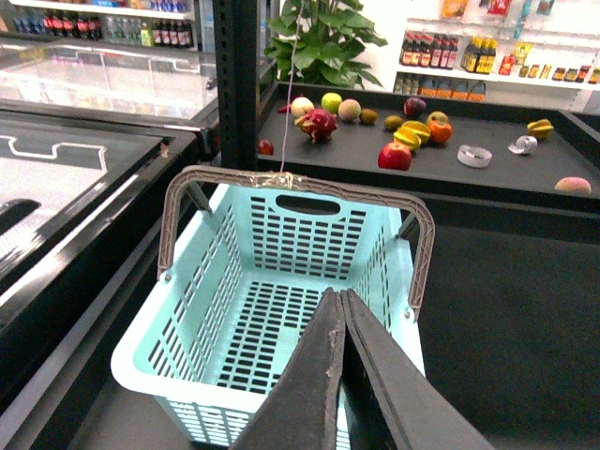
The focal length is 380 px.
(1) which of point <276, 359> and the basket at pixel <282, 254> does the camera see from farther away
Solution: the basket at pixel <282, 254>
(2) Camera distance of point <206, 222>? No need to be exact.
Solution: ~0.52 meters
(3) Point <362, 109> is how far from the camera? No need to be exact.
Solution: ~1.59 meters
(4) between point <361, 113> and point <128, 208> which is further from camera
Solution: point <361, 113>
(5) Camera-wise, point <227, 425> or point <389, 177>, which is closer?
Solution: point <227, 425>
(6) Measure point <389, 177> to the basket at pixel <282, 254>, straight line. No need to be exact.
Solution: ~0.43 meters
